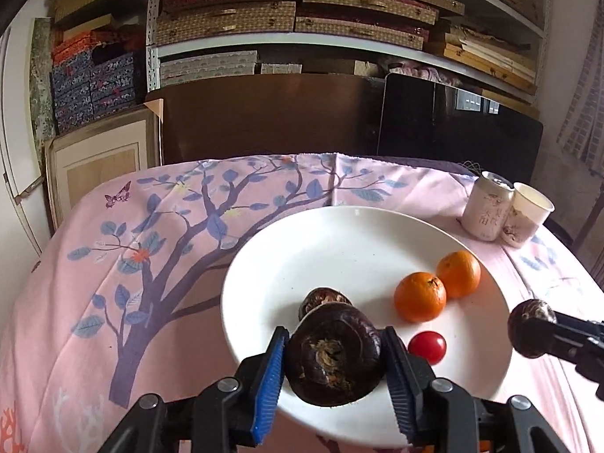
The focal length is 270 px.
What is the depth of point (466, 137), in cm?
101.6
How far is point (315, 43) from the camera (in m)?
0.771
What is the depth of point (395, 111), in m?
0.912
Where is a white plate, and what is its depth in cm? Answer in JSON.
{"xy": [360, 252], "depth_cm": 29.6}
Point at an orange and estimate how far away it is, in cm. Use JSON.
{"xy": [419, 294], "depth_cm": 21.4}
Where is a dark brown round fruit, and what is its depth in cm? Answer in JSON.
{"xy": [333, 364], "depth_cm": 10.4}
